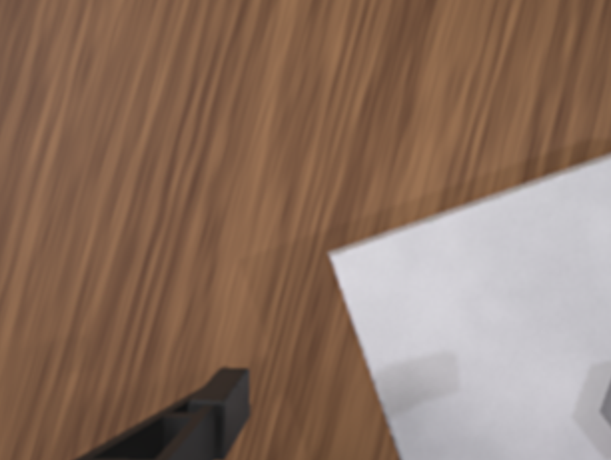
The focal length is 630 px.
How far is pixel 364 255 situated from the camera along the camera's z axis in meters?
0.204

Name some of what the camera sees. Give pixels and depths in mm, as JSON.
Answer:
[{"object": "box", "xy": [530, 435], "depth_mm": 202}]

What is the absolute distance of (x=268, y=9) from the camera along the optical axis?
0.868 ft

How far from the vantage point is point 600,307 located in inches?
7.95

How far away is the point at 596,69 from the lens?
26.1 centimetres

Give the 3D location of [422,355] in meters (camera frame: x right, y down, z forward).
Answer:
(0.039, 0.041, 0.203)

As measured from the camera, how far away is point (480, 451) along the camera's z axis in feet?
0.663

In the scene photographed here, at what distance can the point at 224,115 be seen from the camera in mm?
264

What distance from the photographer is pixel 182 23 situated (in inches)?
10.44

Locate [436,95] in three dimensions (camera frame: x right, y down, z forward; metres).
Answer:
(0.056, -0.057, 0.263)

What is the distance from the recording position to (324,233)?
0.263m

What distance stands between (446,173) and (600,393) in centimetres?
10.7
